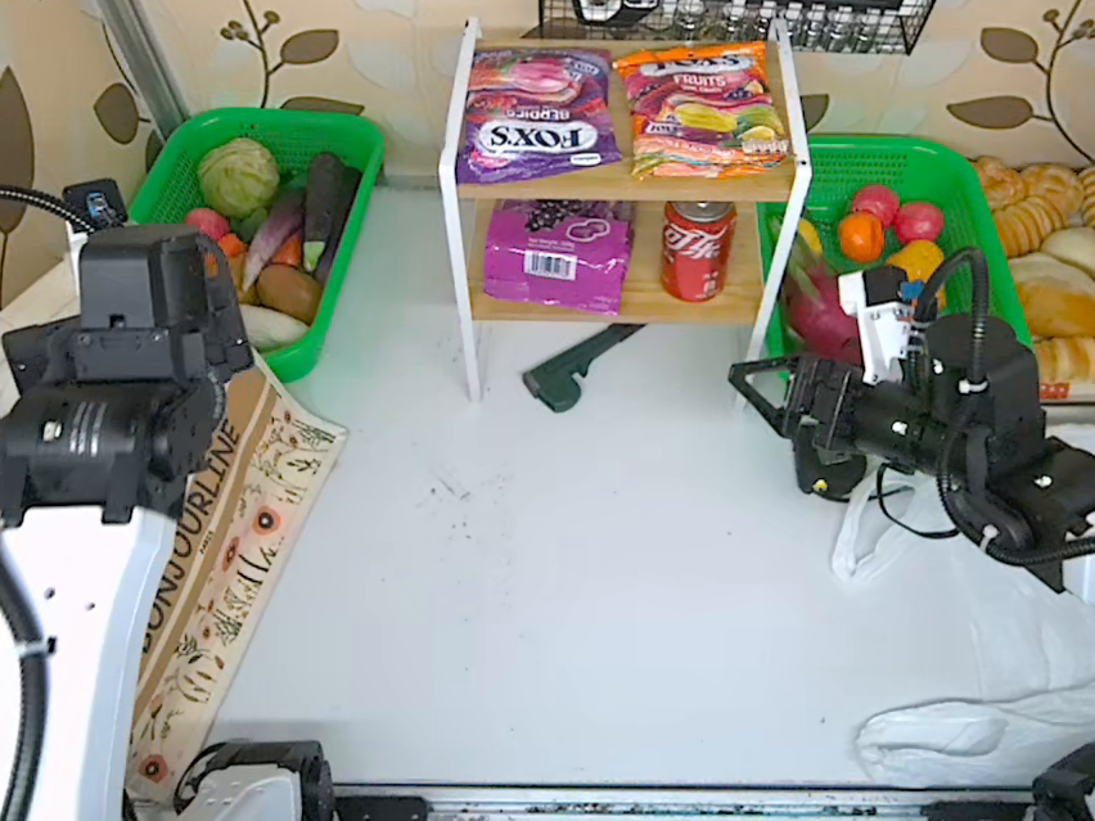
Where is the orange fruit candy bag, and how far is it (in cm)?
(693, 120), 77.0 cm
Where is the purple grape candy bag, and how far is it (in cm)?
(562, 253), 85.5 cm
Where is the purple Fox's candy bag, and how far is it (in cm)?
(517, 121), 77.8 cm
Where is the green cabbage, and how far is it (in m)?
(239, 177), 1.122 m
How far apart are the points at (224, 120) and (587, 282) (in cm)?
59.2
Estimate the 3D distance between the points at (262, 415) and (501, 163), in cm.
36.4
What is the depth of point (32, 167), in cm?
92.1
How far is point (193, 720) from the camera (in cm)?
80.9
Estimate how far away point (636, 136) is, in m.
0.775
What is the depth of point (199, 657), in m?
0.833
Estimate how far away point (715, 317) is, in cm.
90.6
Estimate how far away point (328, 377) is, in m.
1.050
